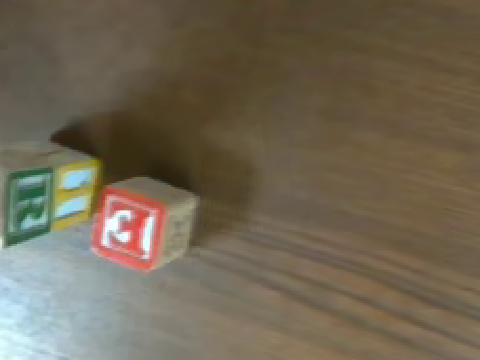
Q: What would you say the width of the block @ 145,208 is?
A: About 4.0 cm across.
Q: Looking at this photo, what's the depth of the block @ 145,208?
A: Roughly 25.0 cm from the viewpoint.
